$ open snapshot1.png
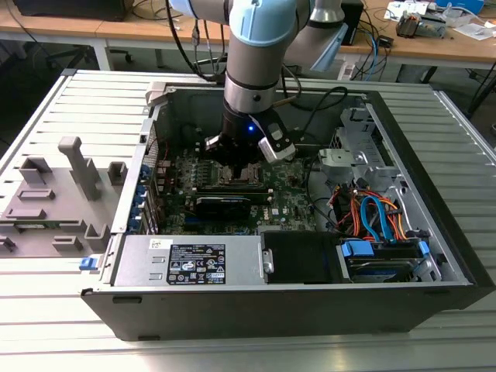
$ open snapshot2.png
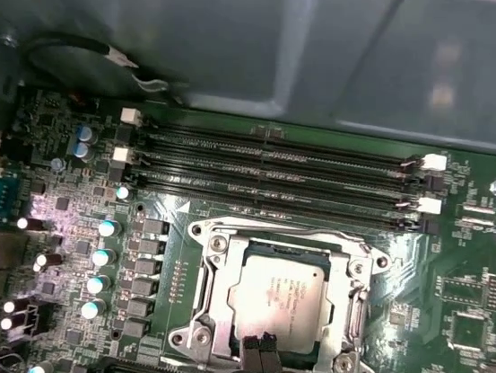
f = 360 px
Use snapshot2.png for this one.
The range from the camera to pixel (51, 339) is 17.5 cm.
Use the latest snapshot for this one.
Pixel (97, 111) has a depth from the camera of 19.3 cm.
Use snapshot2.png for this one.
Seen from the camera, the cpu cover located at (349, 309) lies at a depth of 16.9 cm.
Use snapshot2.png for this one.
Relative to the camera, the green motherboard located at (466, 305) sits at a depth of 17.4 cm.
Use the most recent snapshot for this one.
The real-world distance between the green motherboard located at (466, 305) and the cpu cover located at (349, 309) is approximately 5.8 cm.
